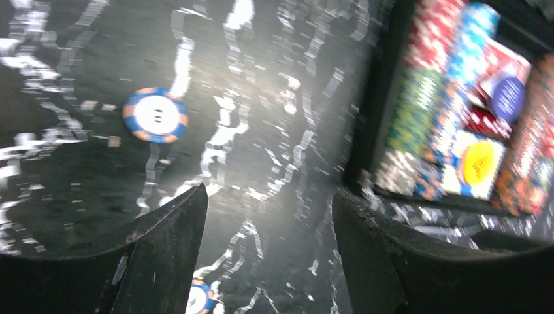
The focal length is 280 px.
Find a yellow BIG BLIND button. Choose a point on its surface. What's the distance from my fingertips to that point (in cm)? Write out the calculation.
Where the fingertips would meet: pixel (267, 193), depth ≈ 14.9 cm
Yellow BIG BLIND button: pixel (479, 156), depth ≈ 29.5 cm
Ahead = object depth − fingertip depth = 29.5 − 14.9 = 14.6 cm
Right of the fingertips ≈ 22.2 cm
Down from the fingertips ≈ -2.1 cm
Straight-line distance = √(ahead² + right² + down²) = √(14.6² + 22.2² + (-2.1)²) = 26.7 cm
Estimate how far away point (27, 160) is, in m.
0.183
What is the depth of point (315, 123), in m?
0.259
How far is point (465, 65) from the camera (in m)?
0.253
